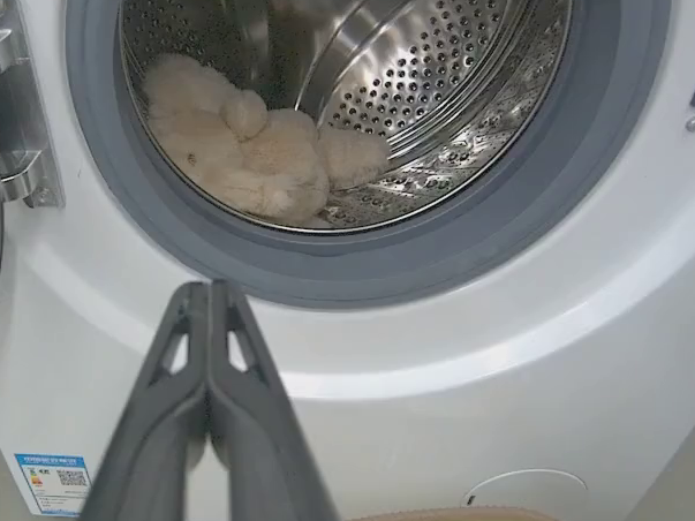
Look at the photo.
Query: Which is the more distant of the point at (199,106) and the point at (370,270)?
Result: The point at (199,106)
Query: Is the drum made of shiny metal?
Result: Yes, it's shiny metal.
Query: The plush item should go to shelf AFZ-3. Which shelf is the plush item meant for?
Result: Shelf AFZ-3
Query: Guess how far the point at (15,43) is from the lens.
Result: 29 cm
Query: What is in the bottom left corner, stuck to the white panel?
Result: A label with a QR code
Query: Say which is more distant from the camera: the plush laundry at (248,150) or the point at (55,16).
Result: The plush laundry at (248,150)
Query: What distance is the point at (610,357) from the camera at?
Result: 46 cm
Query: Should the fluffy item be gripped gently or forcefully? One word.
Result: Gently
